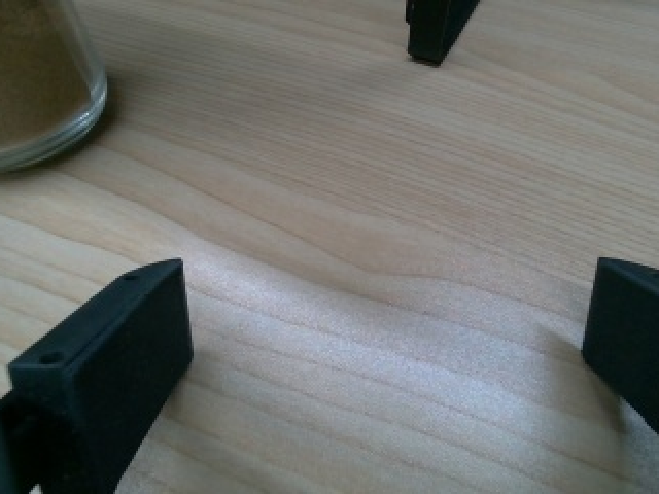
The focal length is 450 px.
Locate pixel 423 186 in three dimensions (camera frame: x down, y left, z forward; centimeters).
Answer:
(-2.0, -3.1, 14.9)

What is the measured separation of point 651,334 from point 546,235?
6.6cm

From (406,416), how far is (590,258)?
74 mm

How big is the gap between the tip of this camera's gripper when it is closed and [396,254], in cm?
2.3

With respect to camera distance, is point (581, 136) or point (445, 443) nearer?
point (445, 443)

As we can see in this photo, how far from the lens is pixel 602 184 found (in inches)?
5.85

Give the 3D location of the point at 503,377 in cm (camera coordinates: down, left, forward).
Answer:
(3.3, -4.4, 11.0)

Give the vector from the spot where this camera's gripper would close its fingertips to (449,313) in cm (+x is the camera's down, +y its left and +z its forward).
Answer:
(1.2, -2.1, 0.9)

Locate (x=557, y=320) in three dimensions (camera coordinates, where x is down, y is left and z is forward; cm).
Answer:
(2.0, -6.2, 11.9)

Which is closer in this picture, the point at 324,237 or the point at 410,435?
the point at 410,435

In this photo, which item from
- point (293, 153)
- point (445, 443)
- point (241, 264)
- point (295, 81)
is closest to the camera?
point (445, 443)

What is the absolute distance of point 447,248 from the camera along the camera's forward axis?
0.134 meters

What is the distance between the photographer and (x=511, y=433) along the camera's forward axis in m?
0.103

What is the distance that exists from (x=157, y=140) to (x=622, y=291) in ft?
0.496

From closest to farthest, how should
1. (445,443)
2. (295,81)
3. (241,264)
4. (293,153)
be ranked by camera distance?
(445,443), (241,264), (293,153), (295,81)

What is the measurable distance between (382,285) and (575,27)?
175 mm

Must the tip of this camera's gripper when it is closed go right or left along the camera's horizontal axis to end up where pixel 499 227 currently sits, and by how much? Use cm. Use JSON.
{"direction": "right", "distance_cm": 4.1}

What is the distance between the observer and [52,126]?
154 millimetres

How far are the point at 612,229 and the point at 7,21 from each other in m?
0.192

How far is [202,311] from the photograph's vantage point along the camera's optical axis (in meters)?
0.124

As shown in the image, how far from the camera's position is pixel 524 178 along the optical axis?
5.92 inches

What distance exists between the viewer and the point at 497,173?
15.2 cm

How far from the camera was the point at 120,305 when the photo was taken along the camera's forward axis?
0.071m

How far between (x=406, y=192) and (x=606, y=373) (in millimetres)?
79

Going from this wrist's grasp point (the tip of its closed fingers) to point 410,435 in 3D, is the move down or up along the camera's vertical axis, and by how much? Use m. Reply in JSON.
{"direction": "down", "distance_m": 0.037}

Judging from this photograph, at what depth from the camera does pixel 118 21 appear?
21.6 cm
